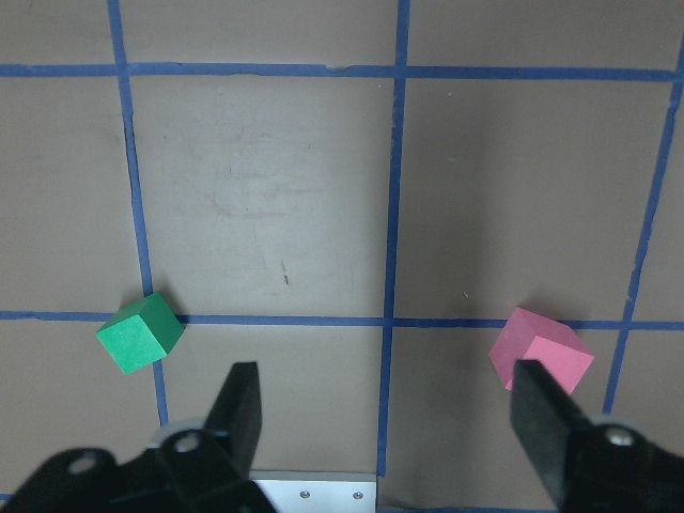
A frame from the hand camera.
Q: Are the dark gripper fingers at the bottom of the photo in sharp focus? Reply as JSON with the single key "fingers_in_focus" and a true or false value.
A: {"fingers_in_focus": false}
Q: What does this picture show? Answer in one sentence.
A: A green cube and a pink cube sit on a grey surface marked with a grid of blue tape, with dark gripper fingers at the bottom.
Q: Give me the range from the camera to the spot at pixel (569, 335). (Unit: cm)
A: 47.6 centimeters
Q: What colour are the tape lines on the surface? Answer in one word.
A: Blue
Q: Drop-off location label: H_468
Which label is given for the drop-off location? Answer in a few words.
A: H_468
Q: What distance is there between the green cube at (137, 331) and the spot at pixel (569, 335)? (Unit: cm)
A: 40.1 centimeters
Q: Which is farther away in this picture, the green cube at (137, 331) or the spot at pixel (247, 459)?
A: The green cube at (137, 331)
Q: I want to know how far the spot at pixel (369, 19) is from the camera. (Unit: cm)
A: 41.3 centimeters
